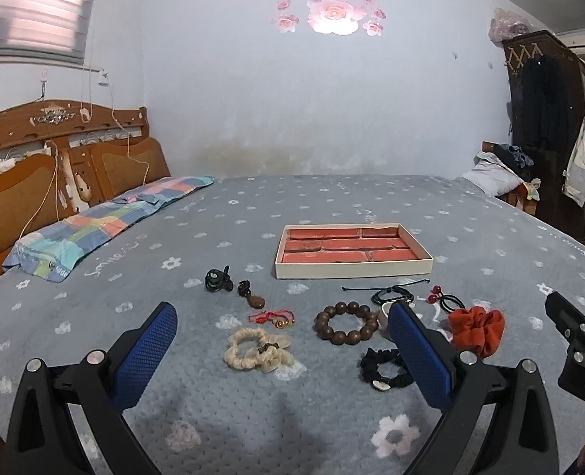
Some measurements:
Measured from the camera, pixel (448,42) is 1.32 metres away.
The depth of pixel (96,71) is 0.96 metres.
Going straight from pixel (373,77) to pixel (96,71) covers 1.86 metres.
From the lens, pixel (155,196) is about 1.08 metres away.
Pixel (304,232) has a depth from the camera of 0.72 metres.
